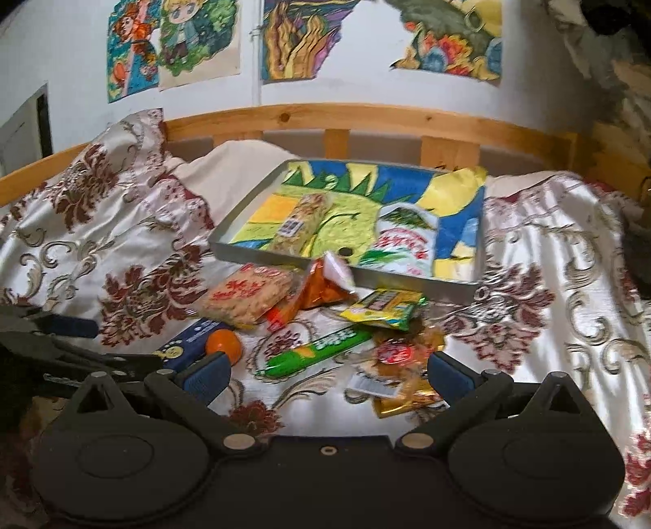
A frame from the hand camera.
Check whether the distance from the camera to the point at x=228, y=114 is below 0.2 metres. No
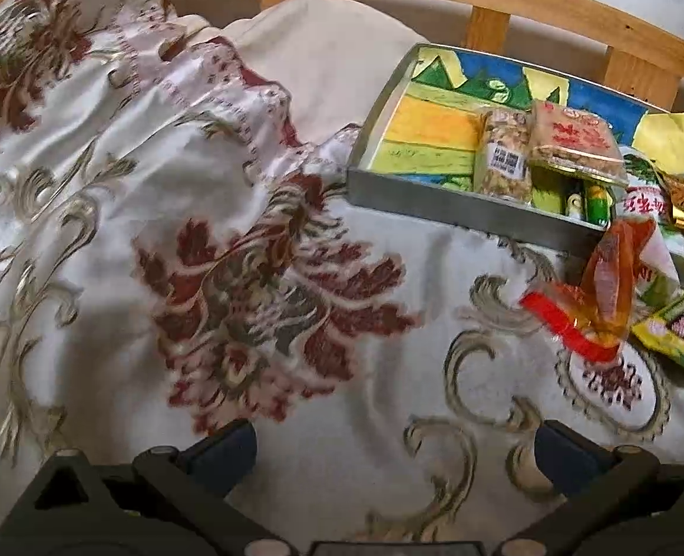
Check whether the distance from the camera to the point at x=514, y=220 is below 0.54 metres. Yes
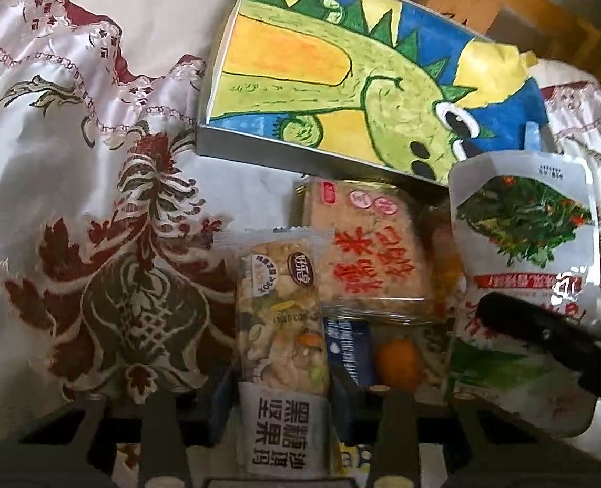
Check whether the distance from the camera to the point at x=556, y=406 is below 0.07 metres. No
